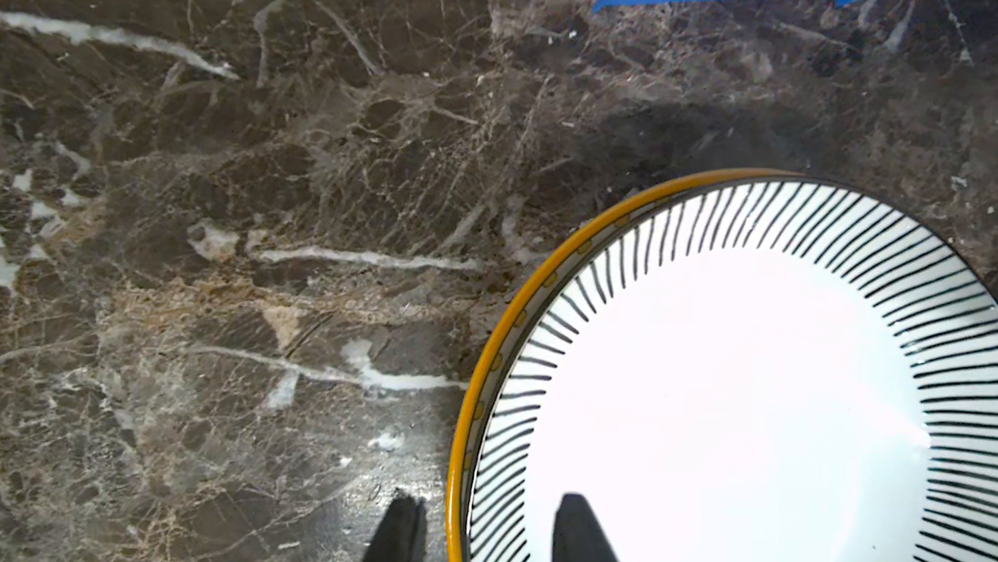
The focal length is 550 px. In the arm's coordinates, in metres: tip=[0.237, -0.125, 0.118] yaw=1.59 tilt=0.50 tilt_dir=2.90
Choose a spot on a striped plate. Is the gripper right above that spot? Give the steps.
Striped plate: at (750, 449)
Going straight down, the gripper lands at: (436, 370)
Offset right in the picture ≈ 0.119 m
Offset up in the picture ≈ -0.030 m
Picture right, in the arm's axes = (cos(yaw), sin(yaw)) = (cos(1.59), sin(1.59)) = (-0.019, 1.000)
Picture up, in the arm's axes = (-sin(yaw), cos(yaw)) = (-1.000, -0.019)
Move = offset right * picture right + offset up * picture up = 0.119 * (-0.019, 1.000) + (-0.030) * (-1.000, -0.019) = (0.028, 0.120) m
Goal = tip + move = (0.237, -0.125) + (0.028, 0.120) = (0.265, -0.005) m
Distance to move = sqrt(0.028^2 + 0.120^2) = 0.123 m
Lined up (within 0.02 m)? 0.123 >= 0.02, so no
